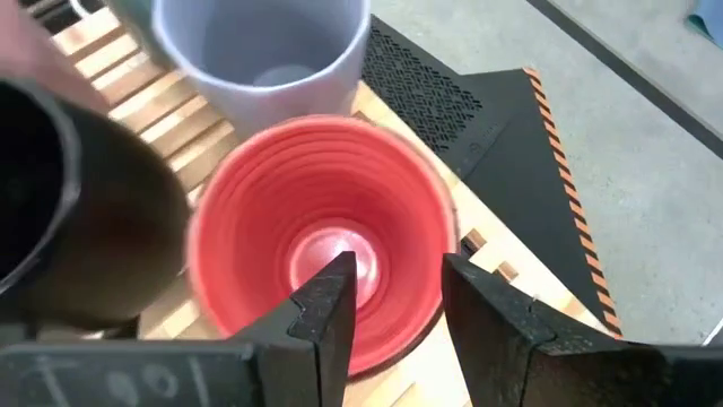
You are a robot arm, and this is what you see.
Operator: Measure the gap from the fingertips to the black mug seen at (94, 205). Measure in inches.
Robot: 4.1 in
